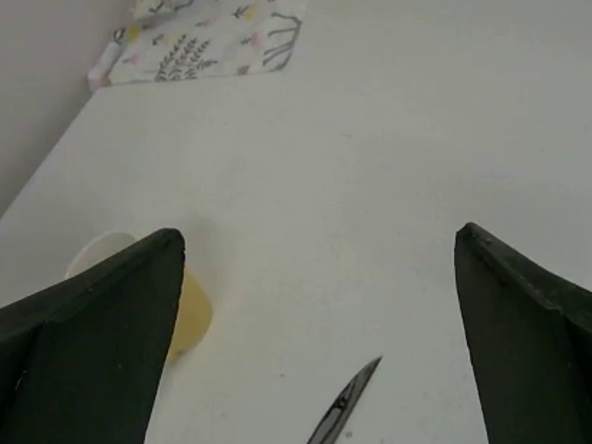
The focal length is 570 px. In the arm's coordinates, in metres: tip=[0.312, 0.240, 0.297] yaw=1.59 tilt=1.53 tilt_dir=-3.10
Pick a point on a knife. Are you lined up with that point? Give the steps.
Knife: pixel (321, 443)
Going straight down, the gripper lands at: (508, 440)
Offset right in the picture ≈ -0.127 m
Offset up in the picture ≈ 0.009 m
Picture right, in the arm's axes = (cos(yaw), sin(yaw)) = (cos(1.59), sin(1.59)) = (-0.019, 1.000)
Picture up, in the arm's axes = (-sin(yaw), cos(yaw)) = (-1.000, -0.019)
Move = offset right × picture right + offset up × picture up = -0.127 × (-0.019, 1.000) + 0.009 × (-1.000, -0.019) = (-0.007, -0.127) m
New position = tip + move = (0.312, 0.240) + (-0.007, -0.127) = (0.305, 0.113) m
Distance to move = √((-0.007)² + (-0.127)²) = 0.127 m
Lined up (within 0.02 m)? 0.127 ≥ 0.02, so no
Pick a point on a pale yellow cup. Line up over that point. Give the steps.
Pale yellow cup: pixel (196, 312)
Going straight down, the gripper lands at: (508, 440)
Offset right in the picture ≈ -0.226 m
Offset up in the picture ≈ 0.110 m
Picture right, in the arm's axes = (cos(yaw), sin(yaw)) = (cos(1.59), sin(1.59)) = (-0.019, 1.000)
Picture up, in the arm's axes = (-sin(yaw), cos(yaw)) = (-1.000, -0.019)
Move = offset right × picture right + offset up × picture up = -0.226 × (-0.019, 1.000) + 0.110 × (-1.000, -0.019) = (-0.106, -0.228) m
New position = tip + move = (0.312, 0.240) + (-0.106, -0.228) = (0.206, 0.012) m
Distance to move = √((-0.106)² + (-0.228)²) = 0.251 m
Lined up to begin with (within 0.02 m)? 0.251 ≥ 0.02, so no
